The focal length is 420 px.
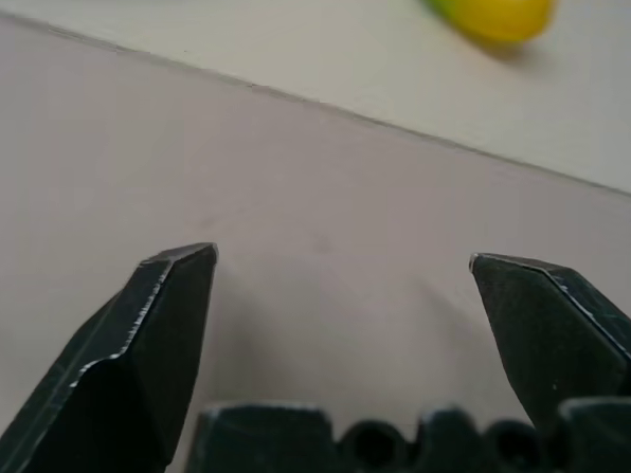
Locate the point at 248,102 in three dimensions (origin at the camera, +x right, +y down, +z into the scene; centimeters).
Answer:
(-2.6, -5.3, 16.5)

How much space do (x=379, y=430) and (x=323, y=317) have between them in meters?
0.059

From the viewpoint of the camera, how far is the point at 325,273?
0.422ft

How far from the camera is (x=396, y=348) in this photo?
118 millimetres

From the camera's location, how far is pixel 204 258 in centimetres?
9.0

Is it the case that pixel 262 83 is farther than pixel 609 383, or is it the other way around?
pixel 262 83

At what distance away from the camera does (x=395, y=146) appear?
0.569ft

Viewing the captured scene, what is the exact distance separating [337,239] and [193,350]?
69 millimetres

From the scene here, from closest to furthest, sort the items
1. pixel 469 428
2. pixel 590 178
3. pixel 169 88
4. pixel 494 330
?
pixel 469 428 < pixel 494 330 < pixel 169 88 < pixel 590 178

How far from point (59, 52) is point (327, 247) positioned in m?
0.124

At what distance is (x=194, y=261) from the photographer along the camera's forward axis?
0.276ft

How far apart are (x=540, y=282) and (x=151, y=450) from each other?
7.1 centimetres

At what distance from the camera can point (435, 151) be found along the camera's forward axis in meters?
0.179

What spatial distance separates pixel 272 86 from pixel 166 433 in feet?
0.471

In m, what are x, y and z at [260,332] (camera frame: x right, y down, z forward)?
(-0.014, 0.025, 0.110)

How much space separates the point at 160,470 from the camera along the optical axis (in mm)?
66

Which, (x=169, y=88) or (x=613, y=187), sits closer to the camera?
(x=169, y=88)

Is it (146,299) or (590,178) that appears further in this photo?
(590,178)

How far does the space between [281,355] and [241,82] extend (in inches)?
4.53

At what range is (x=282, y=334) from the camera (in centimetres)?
11.2

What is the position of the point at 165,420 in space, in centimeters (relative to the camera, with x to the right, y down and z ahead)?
(-2.4, 2.9, 6.6)

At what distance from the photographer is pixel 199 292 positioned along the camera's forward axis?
0.279 ft

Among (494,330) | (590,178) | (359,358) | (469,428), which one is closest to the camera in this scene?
(469,428)
